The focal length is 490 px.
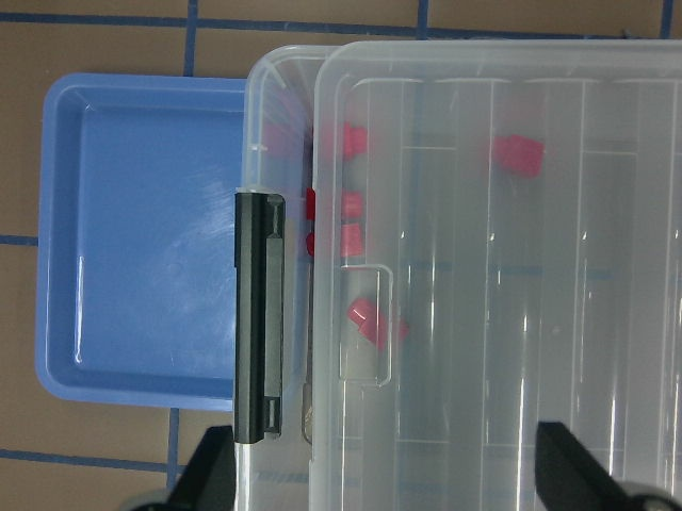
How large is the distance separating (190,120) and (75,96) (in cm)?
11.7

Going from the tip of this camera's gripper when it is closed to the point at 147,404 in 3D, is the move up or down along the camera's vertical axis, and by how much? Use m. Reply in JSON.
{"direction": "down", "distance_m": 0.095}

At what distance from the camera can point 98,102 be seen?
0.515 meters

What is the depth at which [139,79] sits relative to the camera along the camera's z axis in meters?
0.495

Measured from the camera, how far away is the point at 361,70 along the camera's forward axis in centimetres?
34.9

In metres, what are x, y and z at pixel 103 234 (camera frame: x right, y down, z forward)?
(-0.259, -0.021, 0.527)

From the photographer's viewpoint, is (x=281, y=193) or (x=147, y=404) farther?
(x=147, y=404)

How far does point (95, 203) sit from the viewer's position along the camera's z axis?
526mm

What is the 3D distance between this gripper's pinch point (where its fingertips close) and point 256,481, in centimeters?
24.7

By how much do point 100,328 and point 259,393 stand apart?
26.9cm

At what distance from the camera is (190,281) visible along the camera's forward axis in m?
0.524

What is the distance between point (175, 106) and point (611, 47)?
15.86 inches

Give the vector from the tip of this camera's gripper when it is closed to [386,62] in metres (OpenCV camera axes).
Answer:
(0.017, -0.194, 0.185)

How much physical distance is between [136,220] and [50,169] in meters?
0.096

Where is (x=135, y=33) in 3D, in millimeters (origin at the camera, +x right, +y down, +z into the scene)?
(-221, -234, 518)

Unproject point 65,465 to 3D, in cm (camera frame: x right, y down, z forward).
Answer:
(-30.9, 23.3, 54.1)

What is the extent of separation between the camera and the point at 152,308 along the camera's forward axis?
20.76 inches

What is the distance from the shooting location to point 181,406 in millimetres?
505

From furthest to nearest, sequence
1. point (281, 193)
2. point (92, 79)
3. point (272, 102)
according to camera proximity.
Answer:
point (92, 79) > point (281, 193) > point (272, 102)

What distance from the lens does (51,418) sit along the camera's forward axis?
539 mm

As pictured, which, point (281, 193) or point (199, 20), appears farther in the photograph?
point (199, 20)

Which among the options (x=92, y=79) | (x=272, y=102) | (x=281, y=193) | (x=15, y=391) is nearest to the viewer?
(x=272, y=102)

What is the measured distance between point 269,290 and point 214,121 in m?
0.245

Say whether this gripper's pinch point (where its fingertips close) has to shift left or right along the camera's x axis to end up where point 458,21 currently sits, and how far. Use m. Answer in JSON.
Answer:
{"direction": "right", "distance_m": 0.104}

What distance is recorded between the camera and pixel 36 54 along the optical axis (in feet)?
1.719

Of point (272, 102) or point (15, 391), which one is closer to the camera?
point (272, 102)

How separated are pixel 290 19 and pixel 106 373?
0.423 m
